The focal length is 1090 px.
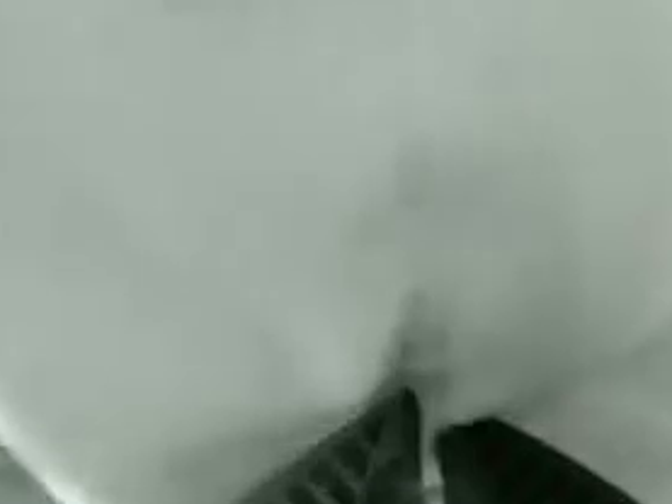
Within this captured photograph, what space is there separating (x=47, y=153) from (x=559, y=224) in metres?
0.068

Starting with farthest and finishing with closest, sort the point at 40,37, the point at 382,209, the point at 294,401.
the point at 294,401 > the point at 382,209 > the point at 40,37

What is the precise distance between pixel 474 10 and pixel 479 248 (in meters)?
0.040

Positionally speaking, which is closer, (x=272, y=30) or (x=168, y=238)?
(x=272, y=30)

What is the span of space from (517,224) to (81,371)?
67 millimetres

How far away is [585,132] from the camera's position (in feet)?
0.466

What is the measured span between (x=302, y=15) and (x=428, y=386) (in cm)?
7.2

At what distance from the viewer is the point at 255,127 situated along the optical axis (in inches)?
5.44

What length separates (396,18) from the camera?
12.9cm

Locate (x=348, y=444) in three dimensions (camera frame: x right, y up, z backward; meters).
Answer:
(0.002, -0.028, -0.162)

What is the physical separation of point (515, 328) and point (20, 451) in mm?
73

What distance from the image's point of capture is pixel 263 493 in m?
0.152

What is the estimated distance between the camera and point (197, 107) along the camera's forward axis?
0.136 m

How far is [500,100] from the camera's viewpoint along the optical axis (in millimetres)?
138

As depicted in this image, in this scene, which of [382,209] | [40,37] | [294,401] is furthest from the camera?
[294,401]

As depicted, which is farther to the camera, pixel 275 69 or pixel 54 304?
pixel 54 304

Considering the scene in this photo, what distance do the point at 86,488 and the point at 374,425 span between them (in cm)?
5.0

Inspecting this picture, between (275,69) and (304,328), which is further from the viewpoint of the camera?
(304,328)

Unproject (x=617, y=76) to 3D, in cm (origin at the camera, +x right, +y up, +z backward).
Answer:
(3.6, 2.3, -13.6)

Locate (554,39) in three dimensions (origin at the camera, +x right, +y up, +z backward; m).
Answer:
(0.027, 0.026, -0.132)

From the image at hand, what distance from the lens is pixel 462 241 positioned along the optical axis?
0.509 feet

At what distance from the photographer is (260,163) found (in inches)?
5.60

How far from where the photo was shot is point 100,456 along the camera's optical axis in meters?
0.180
